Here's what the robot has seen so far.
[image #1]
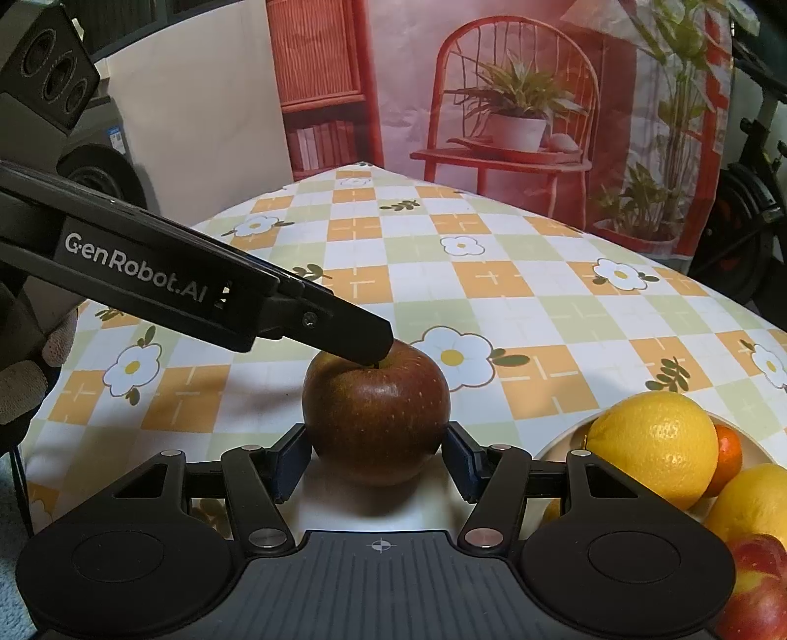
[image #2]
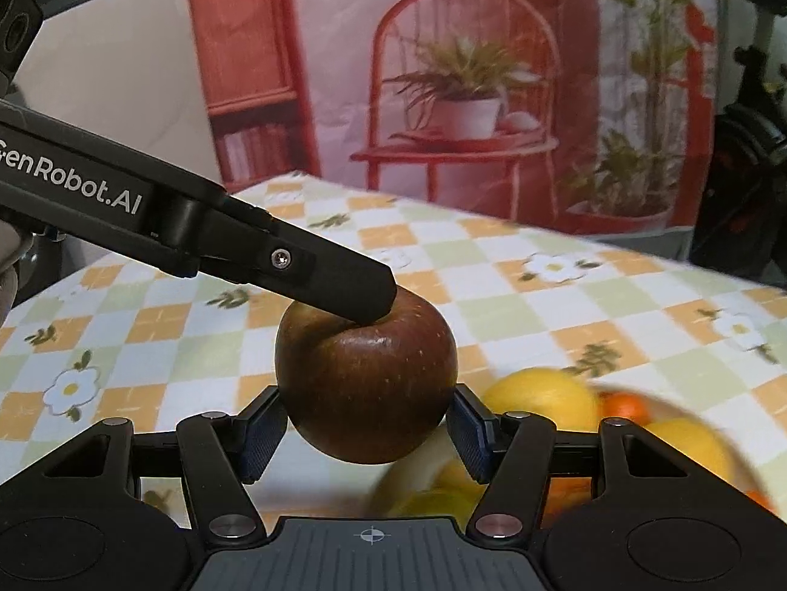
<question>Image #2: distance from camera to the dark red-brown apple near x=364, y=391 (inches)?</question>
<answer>4.5 inches.</answer>
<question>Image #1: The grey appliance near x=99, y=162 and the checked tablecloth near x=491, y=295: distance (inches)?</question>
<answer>approx 45.8 inches</answer>
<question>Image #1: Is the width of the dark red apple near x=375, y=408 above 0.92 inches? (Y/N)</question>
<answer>Y</answer>
